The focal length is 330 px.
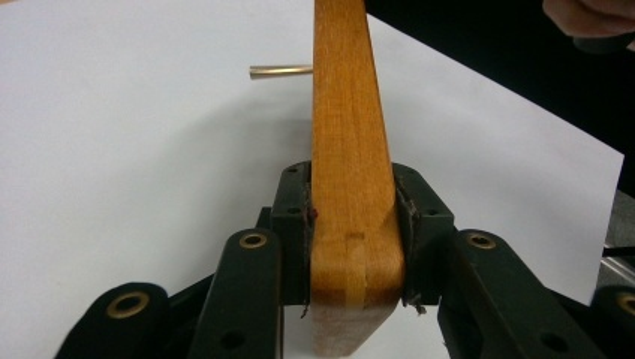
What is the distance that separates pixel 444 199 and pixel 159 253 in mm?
192

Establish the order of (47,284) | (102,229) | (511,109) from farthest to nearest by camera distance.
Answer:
1. (511,109)
2. (102,229)
3. (47,284)

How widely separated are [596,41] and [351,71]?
12.7cm

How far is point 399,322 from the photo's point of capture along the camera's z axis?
181 mm

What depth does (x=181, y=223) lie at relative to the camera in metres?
0.194

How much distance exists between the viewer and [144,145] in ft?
0.724

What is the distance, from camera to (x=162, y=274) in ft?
0.575

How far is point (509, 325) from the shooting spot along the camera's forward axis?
0.163 ft

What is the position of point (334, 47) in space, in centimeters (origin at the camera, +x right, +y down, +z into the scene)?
(0.7, -5.1, 12.5)

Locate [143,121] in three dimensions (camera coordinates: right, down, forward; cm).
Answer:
(-12.5, -4.2, 23.2)

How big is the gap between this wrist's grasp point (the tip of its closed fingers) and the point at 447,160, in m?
0.177

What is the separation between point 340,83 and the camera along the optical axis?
108 millimetres

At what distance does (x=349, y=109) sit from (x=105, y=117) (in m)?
0.207

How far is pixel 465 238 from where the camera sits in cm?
7.3

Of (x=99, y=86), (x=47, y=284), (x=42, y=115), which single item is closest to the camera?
(x=47, y=284)

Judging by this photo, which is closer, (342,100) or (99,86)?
(342,100)

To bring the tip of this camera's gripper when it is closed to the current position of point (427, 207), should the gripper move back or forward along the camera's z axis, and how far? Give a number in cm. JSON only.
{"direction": "back", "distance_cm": 3.7}

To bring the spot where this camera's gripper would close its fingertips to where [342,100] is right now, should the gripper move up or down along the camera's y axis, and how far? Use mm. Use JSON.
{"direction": "up", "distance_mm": 32}

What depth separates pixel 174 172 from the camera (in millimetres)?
213

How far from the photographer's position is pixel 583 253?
22.9 centimetres

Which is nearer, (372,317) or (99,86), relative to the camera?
(372,317)

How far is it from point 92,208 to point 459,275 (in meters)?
0.203

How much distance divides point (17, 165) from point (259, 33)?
22.1cm

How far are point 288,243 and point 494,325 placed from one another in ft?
0.143

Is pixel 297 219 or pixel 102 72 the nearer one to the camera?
pixel 297 219

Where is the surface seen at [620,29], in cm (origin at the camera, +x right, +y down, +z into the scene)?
(12.7, -6.3, 13.5)

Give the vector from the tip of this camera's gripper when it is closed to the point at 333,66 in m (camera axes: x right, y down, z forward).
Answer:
(-0.004, -0.048, 0.001)
